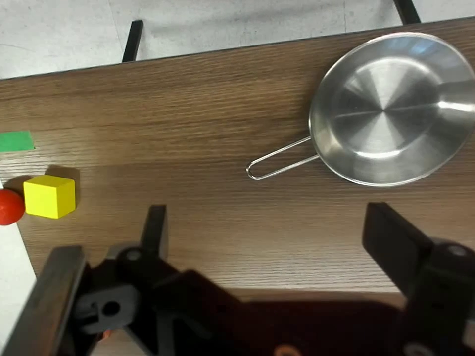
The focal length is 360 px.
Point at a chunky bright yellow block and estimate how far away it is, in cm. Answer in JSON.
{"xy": [49, 191], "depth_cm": 39.7}
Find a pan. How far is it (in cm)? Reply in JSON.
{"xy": [394, 107], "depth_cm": 33.5}
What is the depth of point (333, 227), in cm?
39.0
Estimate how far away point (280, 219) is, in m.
0.40
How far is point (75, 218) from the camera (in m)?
0.44
